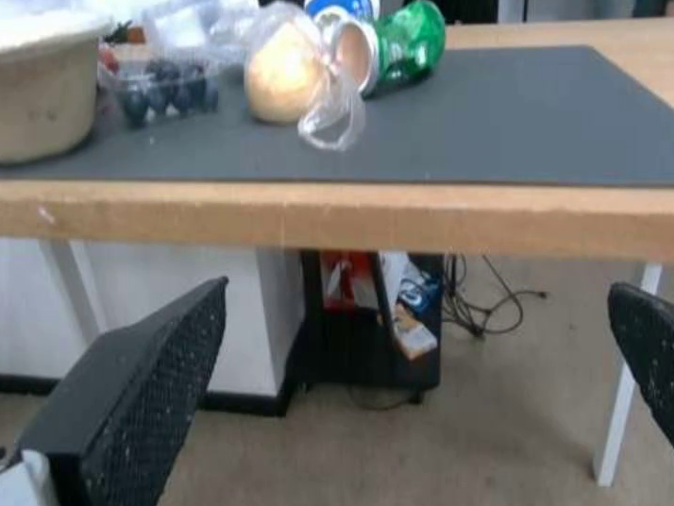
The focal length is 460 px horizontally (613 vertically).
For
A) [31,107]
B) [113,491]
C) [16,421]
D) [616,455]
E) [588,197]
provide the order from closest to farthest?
[113,491] → [588,197] → [31,107] → [616,455] → [16,421]

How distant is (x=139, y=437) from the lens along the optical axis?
7.5cm

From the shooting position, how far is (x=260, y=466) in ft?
3.599

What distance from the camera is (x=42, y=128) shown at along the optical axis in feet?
1.081

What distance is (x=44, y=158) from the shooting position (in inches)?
14.01

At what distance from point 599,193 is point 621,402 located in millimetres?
817

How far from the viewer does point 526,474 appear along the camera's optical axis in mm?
994

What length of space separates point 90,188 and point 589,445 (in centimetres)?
111.5

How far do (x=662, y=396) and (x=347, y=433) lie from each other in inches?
43.11

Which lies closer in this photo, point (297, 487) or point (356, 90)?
point (356, 90)

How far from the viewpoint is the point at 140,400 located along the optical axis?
0.247 ft

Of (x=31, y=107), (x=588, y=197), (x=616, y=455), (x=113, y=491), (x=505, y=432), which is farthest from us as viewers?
(x=505, y=432)

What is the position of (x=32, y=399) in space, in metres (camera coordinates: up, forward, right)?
(-0.314, 1.358, -0.861)

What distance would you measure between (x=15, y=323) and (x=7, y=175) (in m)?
1.167

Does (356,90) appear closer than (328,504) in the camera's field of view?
Yes

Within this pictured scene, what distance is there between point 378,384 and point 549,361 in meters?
0.514

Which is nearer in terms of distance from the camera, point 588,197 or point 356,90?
point 588,197

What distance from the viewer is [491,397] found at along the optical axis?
117.7 centimetres

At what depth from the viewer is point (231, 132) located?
0.365 metres

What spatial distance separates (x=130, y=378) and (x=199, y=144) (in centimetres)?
29.3

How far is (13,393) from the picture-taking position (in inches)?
54.58

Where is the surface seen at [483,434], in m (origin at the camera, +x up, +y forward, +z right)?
(-0.338, 1.089, 0.361)

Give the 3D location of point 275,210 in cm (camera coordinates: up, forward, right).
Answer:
(1.7, 25.7, -3.4)
